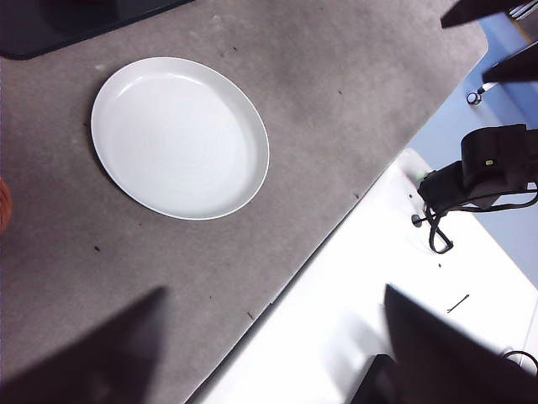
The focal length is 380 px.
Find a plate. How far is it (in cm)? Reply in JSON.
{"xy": [180, 136], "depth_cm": 41.4}
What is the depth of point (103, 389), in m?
0.085
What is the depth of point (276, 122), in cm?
49.0
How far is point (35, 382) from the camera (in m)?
0.072
